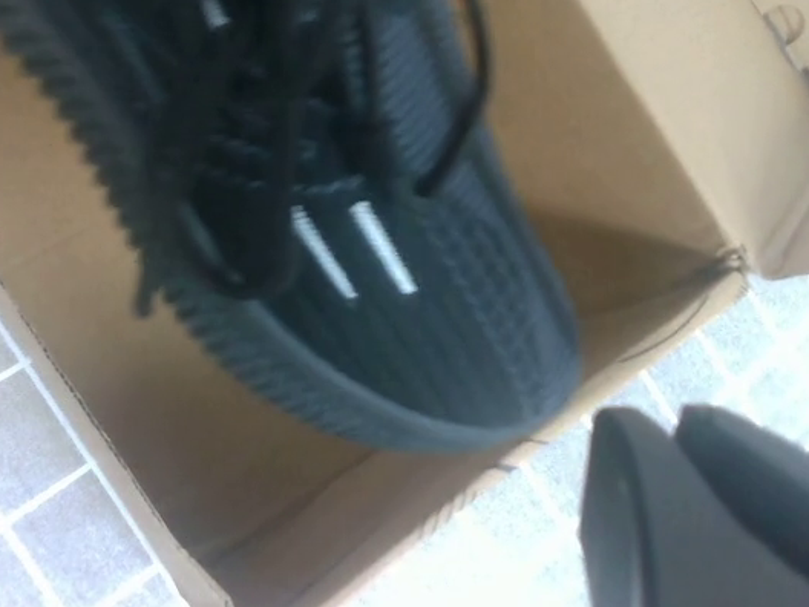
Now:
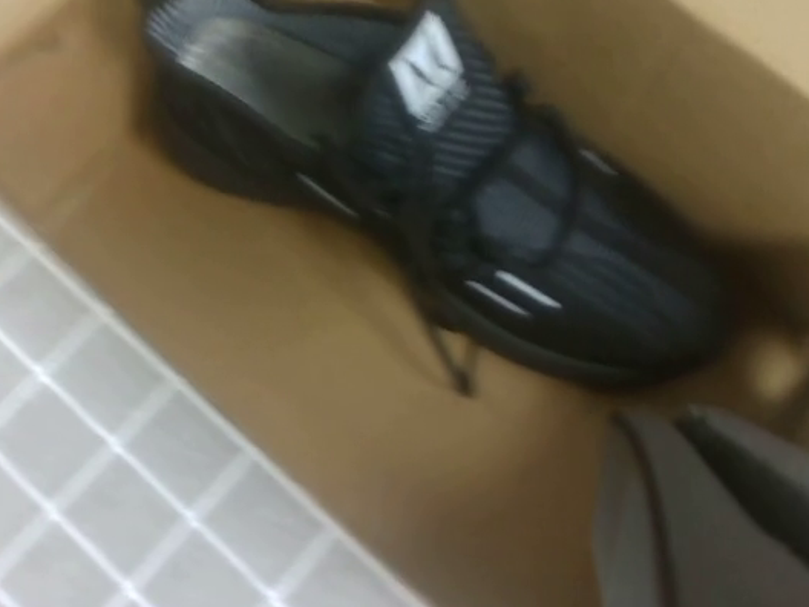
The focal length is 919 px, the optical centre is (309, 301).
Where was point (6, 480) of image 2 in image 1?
out of view
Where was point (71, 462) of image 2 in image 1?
out of view
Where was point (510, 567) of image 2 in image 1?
[203, 446]
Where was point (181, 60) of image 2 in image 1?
out of view
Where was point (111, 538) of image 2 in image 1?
out of view
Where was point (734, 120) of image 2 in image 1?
[540, 72]
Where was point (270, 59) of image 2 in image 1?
out of view
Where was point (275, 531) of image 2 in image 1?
out of view
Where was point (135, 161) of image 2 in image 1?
out of view
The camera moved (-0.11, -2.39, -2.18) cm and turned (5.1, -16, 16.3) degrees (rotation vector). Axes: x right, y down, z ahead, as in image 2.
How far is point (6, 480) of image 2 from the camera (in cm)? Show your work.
Match in image 1: out of view, so can't triangulate
Depth by eye ≈ 41.0 cm
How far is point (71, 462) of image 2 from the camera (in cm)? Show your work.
Match in image 1: out of view, so can't triangulate
Depth by eye ≈ 41.1 cm
